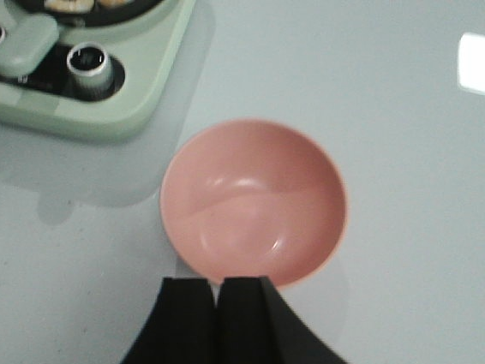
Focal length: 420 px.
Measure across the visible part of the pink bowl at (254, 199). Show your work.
Real span ≈ 13.2 cm
Edge pixels: (160, 197), (346, 205)
Apparent span = √((346 - 160)² + (205 - 197)²) = 186 px
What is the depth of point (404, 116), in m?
0.410
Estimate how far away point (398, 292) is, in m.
0.331
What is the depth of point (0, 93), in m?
0.336
